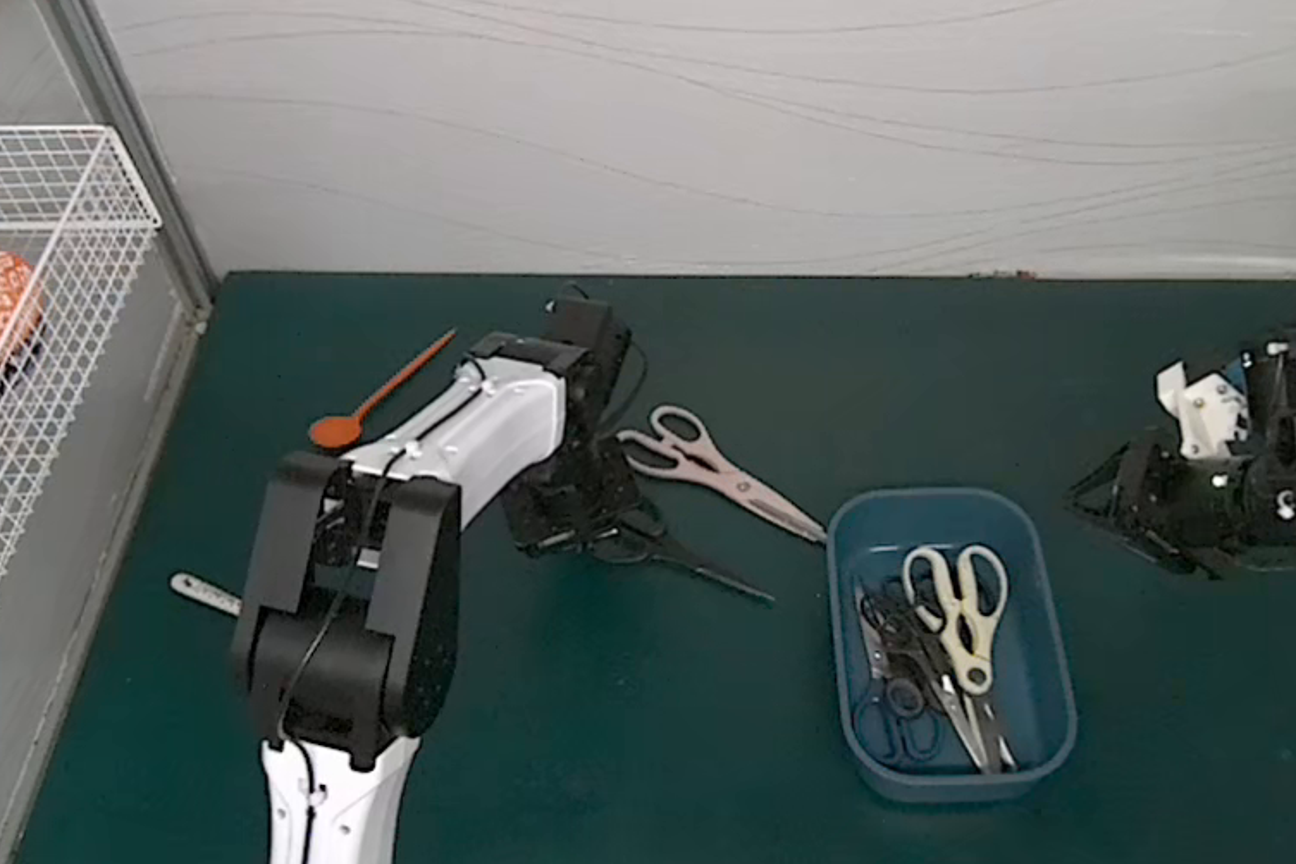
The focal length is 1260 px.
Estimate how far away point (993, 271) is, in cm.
127.2
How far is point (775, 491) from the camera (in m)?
1.071
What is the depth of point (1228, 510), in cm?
76.3
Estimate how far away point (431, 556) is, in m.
0.591
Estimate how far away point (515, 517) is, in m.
0.952
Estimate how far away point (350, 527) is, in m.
0.637
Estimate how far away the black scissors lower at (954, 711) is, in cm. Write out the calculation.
Actual size: about 10.1 cm
Edge pixels: (919, 649), (989, 773)
Size in the image = sqrt((989 - 919)^2 + (773 - 649)^2) = 142 px
Distance = focal length * actual size / size in the image = 1260 * 10.1 / 142 = 89.6 cm
